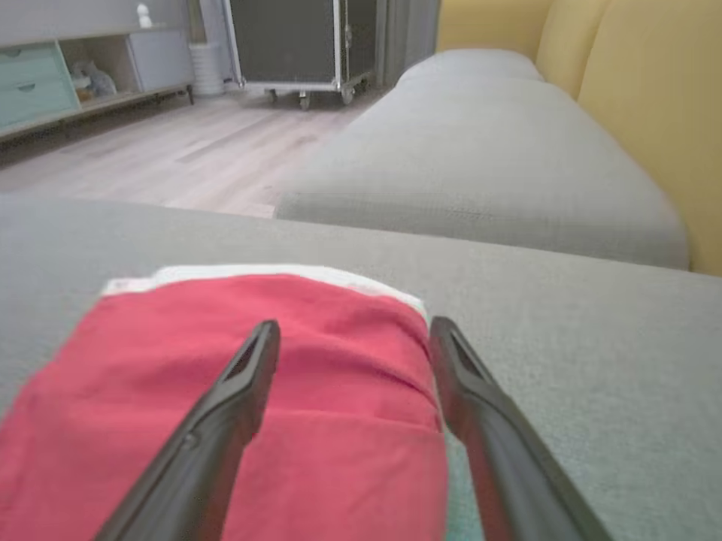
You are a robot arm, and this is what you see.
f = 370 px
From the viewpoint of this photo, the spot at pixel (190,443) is 6.4 centimetres away.
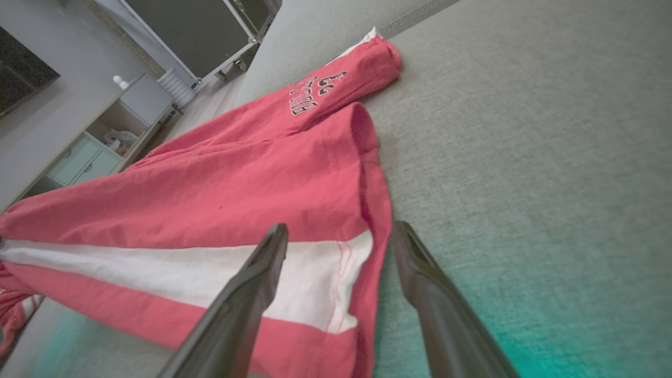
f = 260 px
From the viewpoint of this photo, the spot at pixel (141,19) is 199.7 centimetres away.
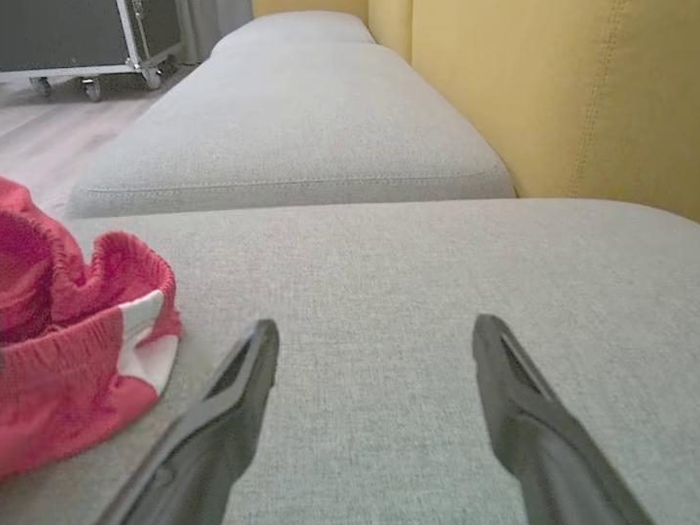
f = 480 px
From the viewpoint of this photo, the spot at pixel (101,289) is 21.5 centimetres away.
